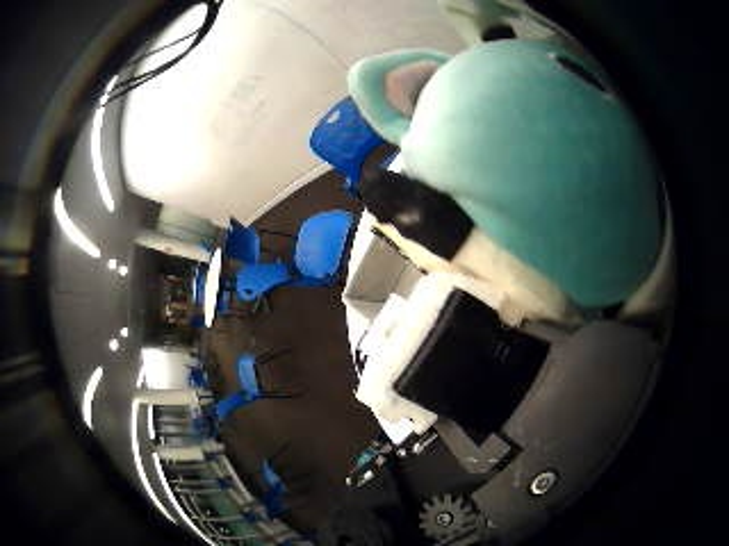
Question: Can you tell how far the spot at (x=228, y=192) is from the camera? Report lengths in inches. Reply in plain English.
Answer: The spot at (x=228, y=192) appears at a camera distance of 88.4 inches.

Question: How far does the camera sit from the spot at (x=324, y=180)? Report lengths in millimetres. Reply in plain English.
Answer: In camera coordinates, the spot at (x=324, y=180) has a depth of 2081 millimetres.

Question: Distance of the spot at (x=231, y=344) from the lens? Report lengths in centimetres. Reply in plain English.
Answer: Measured from the camera, the spot at (x=231, y=344) is 276.8 centimetres away.

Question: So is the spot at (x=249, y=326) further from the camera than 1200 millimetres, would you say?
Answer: Yep

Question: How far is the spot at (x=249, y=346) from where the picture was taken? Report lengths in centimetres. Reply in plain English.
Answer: Measured from the camera, the spot at (x=249, y=346) is 228.6 centimetres away.

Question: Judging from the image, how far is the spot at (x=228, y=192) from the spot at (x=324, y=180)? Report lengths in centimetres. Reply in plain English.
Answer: The spot at (x=228, y=192) and the spot at (x=324, y=180) are 174.2 centimetres apart.

